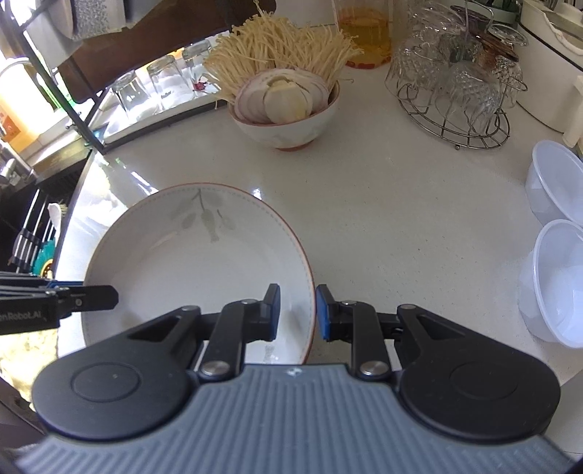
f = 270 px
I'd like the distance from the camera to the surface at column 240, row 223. Depth: 18.7 centimeters.
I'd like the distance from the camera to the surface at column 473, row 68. Depth: 19.1 centimeters.
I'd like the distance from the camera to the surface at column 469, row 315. Depth: 18.3 centimeters.
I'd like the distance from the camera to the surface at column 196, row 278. Depth: 19.6 centimeters.
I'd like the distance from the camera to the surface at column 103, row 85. Depth: 34.0 centimeters.
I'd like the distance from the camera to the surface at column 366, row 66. Depth: 36.6 centimeters.
